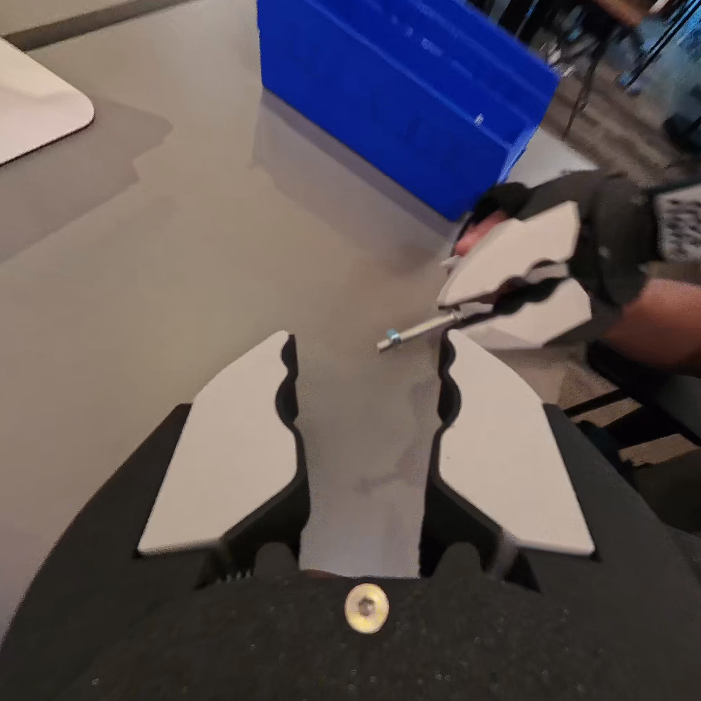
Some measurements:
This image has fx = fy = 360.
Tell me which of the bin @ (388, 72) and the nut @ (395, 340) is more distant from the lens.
bin
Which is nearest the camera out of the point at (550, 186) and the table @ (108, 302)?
point at (550, 186)
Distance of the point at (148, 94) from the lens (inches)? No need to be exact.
14
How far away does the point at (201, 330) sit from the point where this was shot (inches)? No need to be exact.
11
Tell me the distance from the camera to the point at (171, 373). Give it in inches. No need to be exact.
10
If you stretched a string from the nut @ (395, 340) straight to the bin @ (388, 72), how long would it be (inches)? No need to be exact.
9
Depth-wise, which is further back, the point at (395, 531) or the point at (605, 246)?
point at (395, 531)
